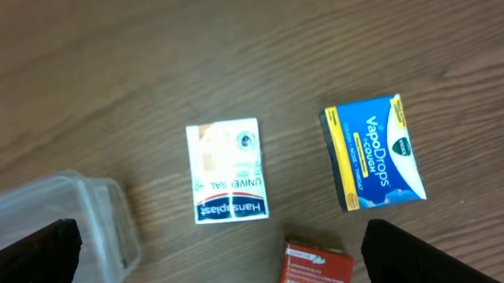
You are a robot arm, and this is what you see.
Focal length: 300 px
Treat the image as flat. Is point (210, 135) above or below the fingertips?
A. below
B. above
B
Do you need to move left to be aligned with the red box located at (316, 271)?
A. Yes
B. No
B
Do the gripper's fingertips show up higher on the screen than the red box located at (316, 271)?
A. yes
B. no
A
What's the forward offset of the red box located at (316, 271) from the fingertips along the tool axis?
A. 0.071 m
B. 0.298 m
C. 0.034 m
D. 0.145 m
D
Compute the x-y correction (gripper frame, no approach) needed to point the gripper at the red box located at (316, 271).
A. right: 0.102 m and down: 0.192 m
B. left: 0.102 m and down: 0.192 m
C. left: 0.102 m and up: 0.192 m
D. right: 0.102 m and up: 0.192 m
A
